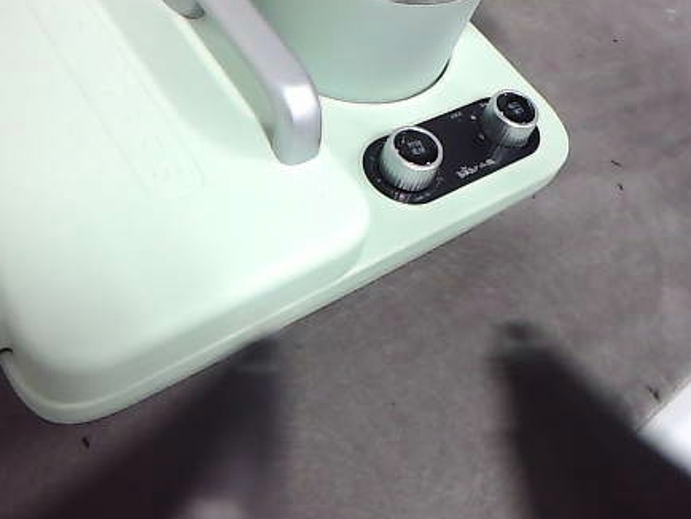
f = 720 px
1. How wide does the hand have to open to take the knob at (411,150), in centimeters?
3.3cm
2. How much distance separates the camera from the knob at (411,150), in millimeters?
409mm
